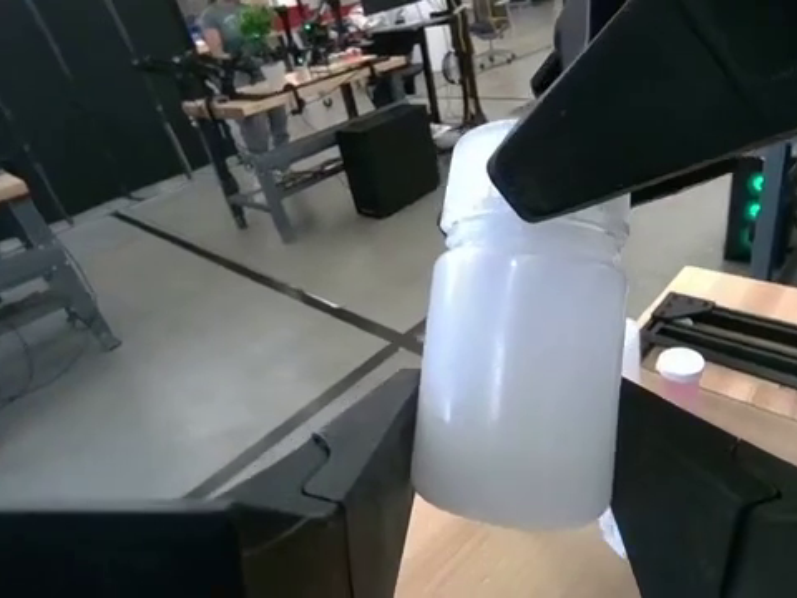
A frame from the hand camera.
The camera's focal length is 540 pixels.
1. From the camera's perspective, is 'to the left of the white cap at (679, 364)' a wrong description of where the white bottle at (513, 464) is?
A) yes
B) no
B) no
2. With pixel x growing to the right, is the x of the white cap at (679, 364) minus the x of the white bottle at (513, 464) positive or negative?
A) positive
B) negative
A) positive
